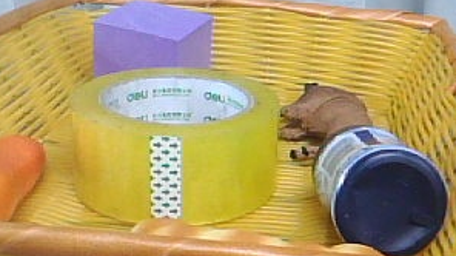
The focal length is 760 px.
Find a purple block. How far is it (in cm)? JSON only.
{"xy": [151, 39], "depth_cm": 47.7}
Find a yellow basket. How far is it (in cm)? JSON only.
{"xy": [436, 60], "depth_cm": 50.1}
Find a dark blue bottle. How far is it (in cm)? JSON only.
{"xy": [382, 199], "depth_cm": 31.3}
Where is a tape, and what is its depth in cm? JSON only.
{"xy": [176, 142], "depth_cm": 35.3}
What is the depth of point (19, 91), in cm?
45.7
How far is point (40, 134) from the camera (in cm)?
46.2
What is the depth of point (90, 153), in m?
0.370
